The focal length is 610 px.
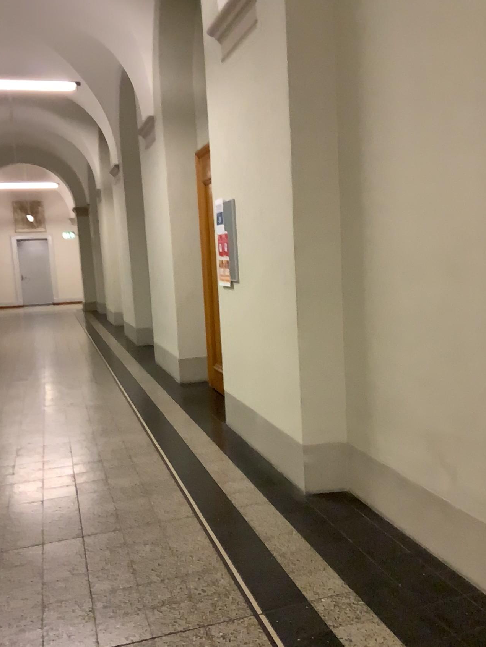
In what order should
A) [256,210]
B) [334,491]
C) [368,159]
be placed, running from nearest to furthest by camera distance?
[368,159]
[334,491]
[256,210]

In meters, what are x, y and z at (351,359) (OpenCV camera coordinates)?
(0.63, 0.21, 3.53)

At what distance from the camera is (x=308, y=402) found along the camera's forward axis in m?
3.59

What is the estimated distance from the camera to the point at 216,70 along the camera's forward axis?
4.54 metres

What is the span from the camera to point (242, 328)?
4500 mm

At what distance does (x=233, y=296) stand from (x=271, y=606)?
259 cm

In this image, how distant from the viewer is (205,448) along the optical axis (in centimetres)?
457

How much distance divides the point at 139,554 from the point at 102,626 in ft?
1.85

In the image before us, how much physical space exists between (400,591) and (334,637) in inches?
17.0

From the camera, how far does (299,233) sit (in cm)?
348

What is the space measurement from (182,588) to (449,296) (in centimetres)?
169

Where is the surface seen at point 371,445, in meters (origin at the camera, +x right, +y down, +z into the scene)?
(0.71, 0.67, 3.36)

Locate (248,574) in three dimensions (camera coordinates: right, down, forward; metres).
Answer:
(0.02, 1.12, 2.71)

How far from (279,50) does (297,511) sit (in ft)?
8.30

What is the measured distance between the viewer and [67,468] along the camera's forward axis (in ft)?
13.8

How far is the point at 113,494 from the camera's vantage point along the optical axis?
3719mm

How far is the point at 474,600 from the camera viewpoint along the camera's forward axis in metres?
2.44

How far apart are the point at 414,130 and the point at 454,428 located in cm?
130

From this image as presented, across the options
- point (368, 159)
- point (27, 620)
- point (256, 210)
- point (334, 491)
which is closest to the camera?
point (27, 620)

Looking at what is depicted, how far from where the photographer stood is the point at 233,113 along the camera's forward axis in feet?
13.9

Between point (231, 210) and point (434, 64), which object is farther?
point (231, 210)

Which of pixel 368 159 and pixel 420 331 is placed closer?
pixel 420 331

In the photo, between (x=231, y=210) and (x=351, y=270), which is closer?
(x=351, y=270)
